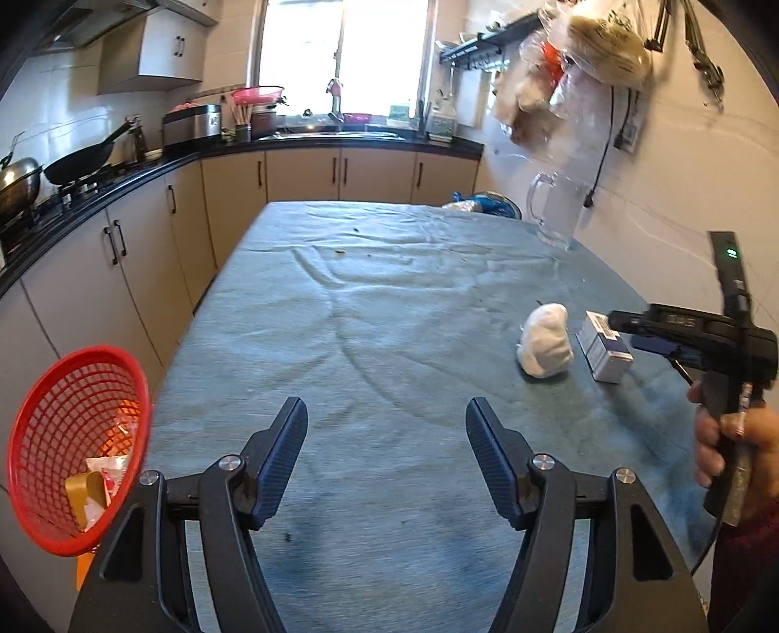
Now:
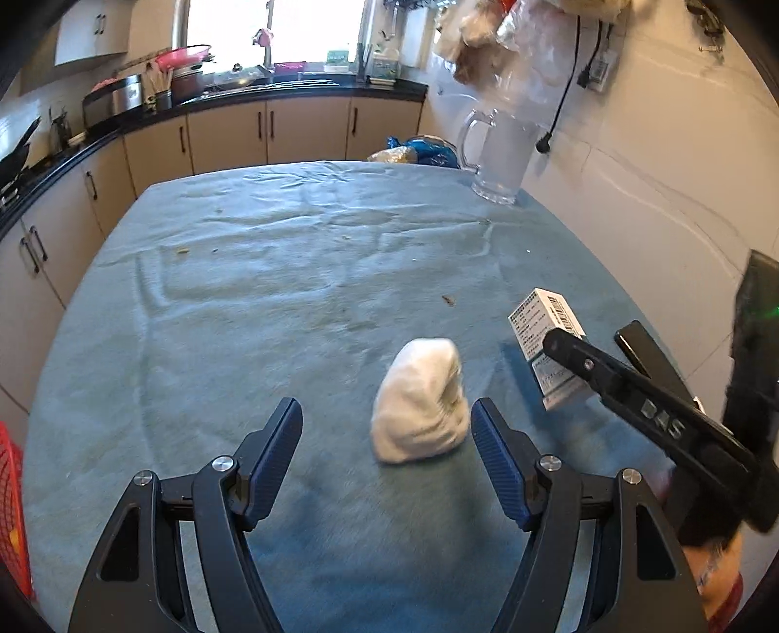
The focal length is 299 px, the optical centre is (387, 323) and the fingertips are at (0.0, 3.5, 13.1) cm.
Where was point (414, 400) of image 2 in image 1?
[553, 328]
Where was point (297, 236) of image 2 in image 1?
[429, 255]
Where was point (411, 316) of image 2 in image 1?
[520, 308]
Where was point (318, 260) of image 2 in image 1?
[452, 271]
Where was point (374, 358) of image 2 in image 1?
[507, 327]
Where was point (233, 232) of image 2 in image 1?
[379, 245]
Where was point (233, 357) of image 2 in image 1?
[414, 318]
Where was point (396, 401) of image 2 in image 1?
[541, 331]
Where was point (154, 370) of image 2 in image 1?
[349, 320]
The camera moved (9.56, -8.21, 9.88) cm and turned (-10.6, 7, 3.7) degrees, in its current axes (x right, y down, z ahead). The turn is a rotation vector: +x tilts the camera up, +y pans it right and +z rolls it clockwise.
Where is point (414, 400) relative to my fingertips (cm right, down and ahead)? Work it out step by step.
Same point in image 1: (553, 328)
Lens distortion: large, but it mostly cancels out here
Corrected for the turn = (553, 328) rotated by (10.6, -7, -3.7) degrees = (509, 264)
Shift in y = 264 - 400 = -136 px
Pixels from centre = 264 - 323 = -59 px
Depth = (focal length * move down - pixels from centre * move ahead) / shift = (299 * (-8.21) - (-59) * 9.88) / (-136) = (-2454.79 - (-582.92)) / (-136) = -1871.87 / (-136) = 13.8 cm
Right of the camera = (x - centre x) * depth / focal length = (414 - 387) * 13.8 / 299 = 1.2 cm
Down from the camera = (y - centre y) * depth / focal length = (400 - 323) * 13.8 / 299 = 3.6 cm
Offset = (right, down, depth) - fingertips = (1.2, 3.6, 13.8) - (0.0, 3.5, 13.1) = (1.2, 0.1, 0.7) cm
If I closed now, would that point be between the fingertips? maybe
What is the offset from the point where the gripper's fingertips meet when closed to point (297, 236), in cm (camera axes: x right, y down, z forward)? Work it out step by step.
Same point in image 1: (429, 255)
Lens distortion: too large to triangulate
Depth by eye ~ 28.9 cm
Right of the camera ~ -9.2 cm
Down from the camera ~ -8.9 cm
Offset = (right, down, depth) - fingertips = (-9.2, -8.9, 28.9) - (0.0, 3.5, 13.1) = (-9.2, -12.4, 15.8) cm
If I closed now, would that point be between the fingertips? no
